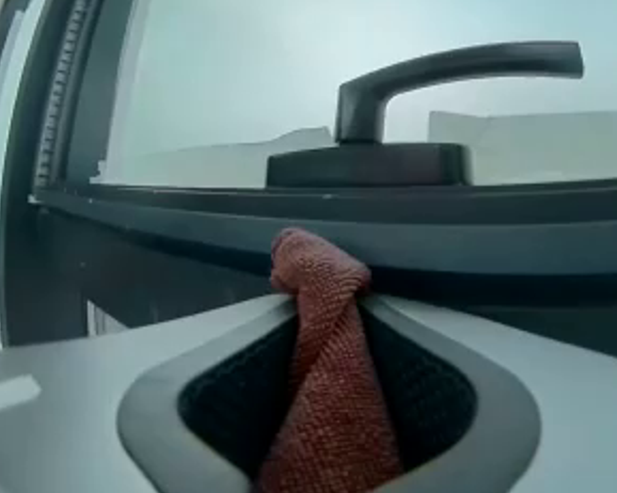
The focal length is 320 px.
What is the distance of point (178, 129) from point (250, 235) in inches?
8.95

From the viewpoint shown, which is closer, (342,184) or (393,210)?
(393,210)

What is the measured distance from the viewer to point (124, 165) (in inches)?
14.98

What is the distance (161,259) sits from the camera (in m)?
0.211

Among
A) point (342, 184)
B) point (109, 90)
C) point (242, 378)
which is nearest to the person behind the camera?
point (242, 378)

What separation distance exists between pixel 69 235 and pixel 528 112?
41.5cm

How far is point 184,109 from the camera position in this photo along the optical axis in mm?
304

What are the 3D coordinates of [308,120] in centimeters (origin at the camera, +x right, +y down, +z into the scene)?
(-0.1, -8.9, 22.0)

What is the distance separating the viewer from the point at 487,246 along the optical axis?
0.094 meters

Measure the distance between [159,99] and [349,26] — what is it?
0.811 feet

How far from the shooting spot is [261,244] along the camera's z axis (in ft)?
0.468

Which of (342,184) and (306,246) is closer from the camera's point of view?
(306,246)

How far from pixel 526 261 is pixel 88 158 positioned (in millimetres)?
484

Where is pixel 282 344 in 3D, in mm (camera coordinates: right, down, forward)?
(-7, 28, 95)

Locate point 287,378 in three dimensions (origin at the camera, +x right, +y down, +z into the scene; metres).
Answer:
(-0.007, 0.041, 0.103)

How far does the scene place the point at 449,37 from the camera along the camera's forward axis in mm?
159

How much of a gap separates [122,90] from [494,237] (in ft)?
1.565

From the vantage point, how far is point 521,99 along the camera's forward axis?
0.144m

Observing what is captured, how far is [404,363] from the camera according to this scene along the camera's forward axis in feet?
0.278

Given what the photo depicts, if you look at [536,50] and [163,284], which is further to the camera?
[163,284]

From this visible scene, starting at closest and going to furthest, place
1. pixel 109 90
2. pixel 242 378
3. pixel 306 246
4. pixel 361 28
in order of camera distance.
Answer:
pixel 242 378, pixel 306 246, pixel 361 28, pixel 109 90

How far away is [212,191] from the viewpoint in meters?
0.199

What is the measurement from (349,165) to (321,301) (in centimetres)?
8.7
